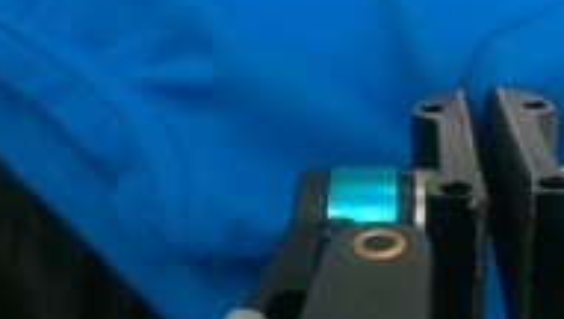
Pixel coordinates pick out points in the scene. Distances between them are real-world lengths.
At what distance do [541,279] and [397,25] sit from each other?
10.3 centimetres

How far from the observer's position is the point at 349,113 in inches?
6.64

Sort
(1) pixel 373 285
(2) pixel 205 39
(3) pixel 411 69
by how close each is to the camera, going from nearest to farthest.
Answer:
(1) pixel 373 285, (3) pixel 411 69, (2) pixel 205 39

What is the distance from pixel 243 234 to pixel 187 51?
0.06 metres

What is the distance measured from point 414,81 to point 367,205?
0.08m

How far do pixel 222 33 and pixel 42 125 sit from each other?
6.2 cm

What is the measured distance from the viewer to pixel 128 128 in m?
0.19

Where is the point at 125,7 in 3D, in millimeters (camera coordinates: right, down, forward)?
(-45, -46, 205)

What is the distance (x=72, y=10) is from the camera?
21.5 cm

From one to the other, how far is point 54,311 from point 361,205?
0.34 meters

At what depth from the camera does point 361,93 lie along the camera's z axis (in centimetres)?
17.0

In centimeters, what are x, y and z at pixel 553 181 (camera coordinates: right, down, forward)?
(3.6, 0.3, 8.1)

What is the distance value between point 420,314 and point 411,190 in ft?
0.09

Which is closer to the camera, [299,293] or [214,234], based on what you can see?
[299,293]

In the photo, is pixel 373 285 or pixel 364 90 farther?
pixel 364 90

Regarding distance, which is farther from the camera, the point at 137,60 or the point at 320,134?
the point at 137,60

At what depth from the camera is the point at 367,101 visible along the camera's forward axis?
6.63 inches

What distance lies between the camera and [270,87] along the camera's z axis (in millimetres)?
176

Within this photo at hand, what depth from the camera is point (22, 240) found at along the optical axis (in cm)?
39.7

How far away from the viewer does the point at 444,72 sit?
159mm

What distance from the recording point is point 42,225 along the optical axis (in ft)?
1.33

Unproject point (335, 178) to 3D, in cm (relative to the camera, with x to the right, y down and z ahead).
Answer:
(0.8, 0.3, 9.3)

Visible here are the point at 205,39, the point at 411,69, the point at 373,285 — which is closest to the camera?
the point at 373,285
